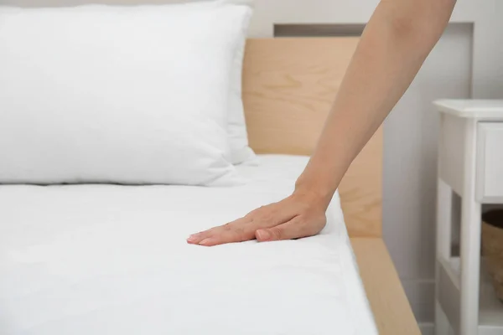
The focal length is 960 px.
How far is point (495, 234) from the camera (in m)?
1.742
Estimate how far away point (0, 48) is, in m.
1.657
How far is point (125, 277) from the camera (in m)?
1.025
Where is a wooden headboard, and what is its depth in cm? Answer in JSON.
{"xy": [303, 111], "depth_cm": 201.3}
